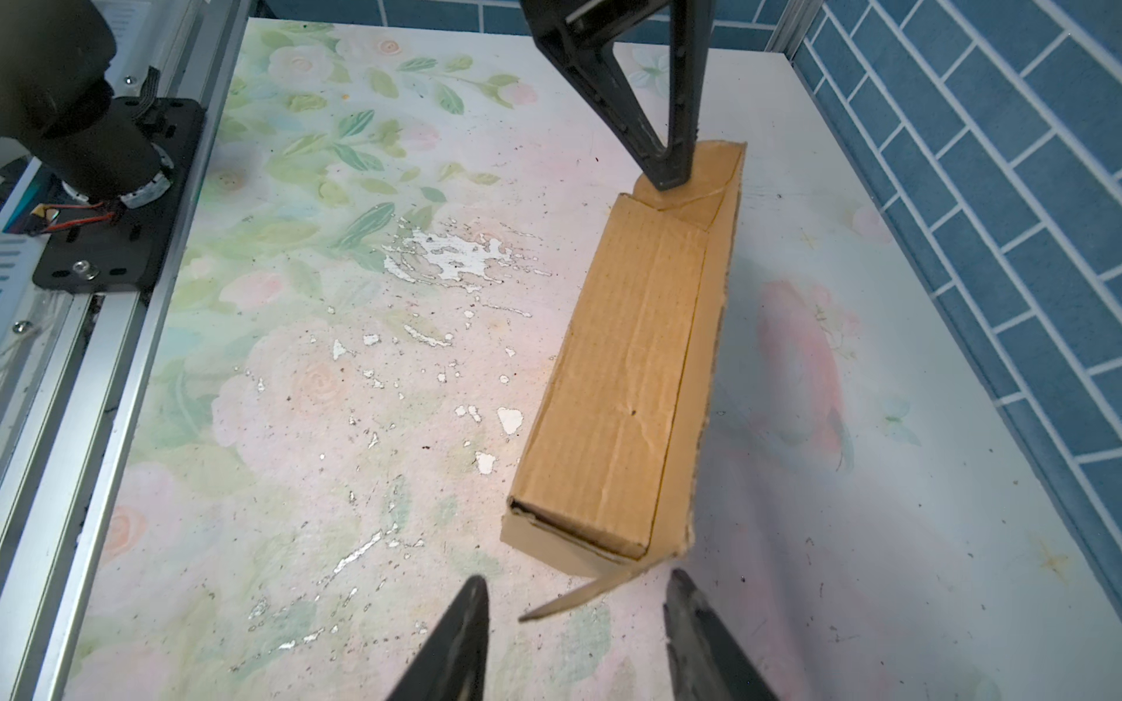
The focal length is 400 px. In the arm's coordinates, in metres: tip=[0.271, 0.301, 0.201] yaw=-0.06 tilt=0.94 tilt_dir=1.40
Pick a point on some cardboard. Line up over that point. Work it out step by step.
Cardboard: pixel (598, 514)
Going straight down, the gripper lands at: (521, 585)
Error right in the image ~ 0.015 m
Error up in the image ~ 0.020 m
Image right, in the arm's axes = (cos(yaw), sin(yaw)) = (cos(-0.06), sin(-0.06)) = (0.998, -0.060)
Image up, in the arm's axes = (-sin(yaw), cos(yaw)) = (0.060, 0.998)
Move = error right * image right + error up * image up = 0.015 * (0.998, -0.060) + 0.020 * (0.060, 0.998) = (0.016, 0.019) m
Target = tip + move = (0.271, 0.301) + (0.016, 0.019) = (0.287, 0.320) m
Distance to move = sqrt(0.016**2 + 0.019**2) = 0.025 m
Lined up before the move (within 0.02 m)? 0.025 >= 0.02, so no
